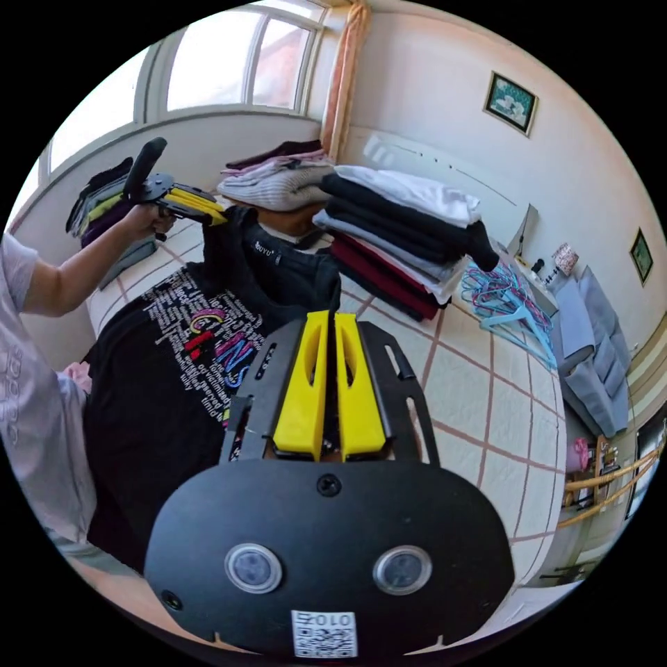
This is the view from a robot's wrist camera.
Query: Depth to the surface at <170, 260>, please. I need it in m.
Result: 0.465 m.
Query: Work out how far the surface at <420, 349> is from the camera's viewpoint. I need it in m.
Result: 0.412 m.
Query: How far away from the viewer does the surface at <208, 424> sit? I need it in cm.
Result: 24.8 cm.
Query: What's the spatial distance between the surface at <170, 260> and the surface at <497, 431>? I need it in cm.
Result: 102.1 cm.
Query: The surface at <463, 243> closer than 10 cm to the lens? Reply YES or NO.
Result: NO.
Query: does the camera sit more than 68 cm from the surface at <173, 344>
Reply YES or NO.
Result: NO.
